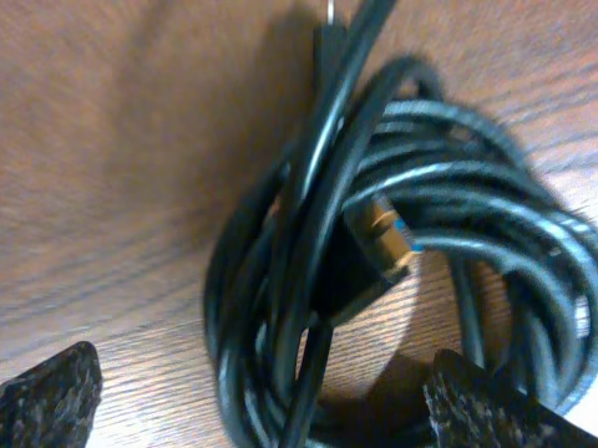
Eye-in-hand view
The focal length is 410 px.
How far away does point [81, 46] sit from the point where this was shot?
That's 4.8in.

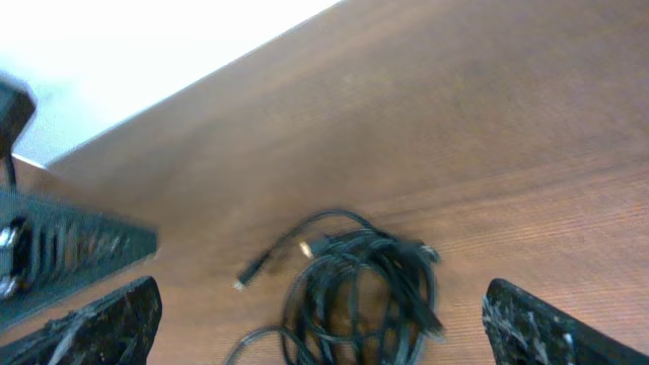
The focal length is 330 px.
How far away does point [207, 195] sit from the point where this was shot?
That's 18.2in.

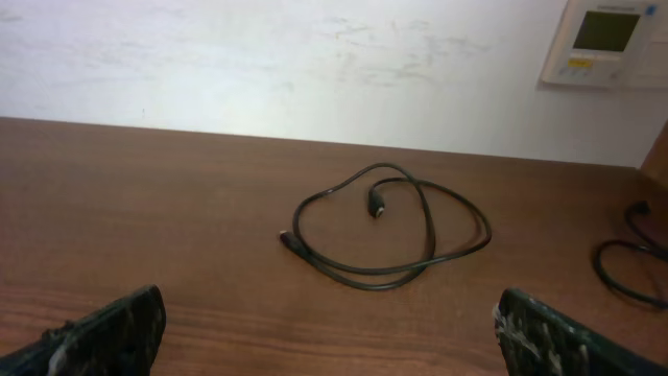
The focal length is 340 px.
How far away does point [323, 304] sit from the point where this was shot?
That's 12.1in.

